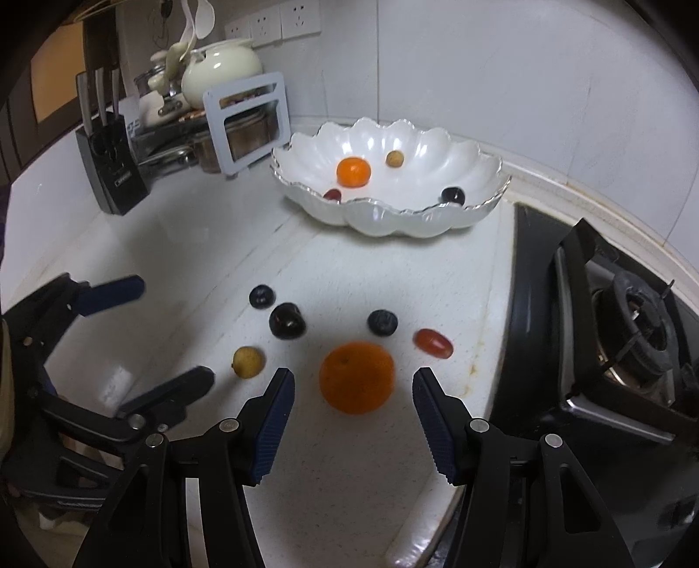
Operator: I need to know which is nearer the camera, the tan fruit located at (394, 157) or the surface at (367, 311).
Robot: The surface at (367, 311).
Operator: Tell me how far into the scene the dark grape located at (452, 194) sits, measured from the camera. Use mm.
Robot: 287 mm.
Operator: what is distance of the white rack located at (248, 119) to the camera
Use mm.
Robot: 375 mm.
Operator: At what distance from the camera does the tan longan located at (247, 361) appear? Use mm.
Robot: 171 mm.
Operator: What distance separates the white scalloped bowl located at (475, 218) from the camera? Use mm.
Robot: 231 mm.
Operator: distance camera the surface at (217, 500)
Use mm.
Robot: 44 mm.
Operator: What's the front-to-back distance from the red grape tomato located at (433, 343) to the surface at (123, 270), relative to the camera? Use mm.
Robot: 84 mm.
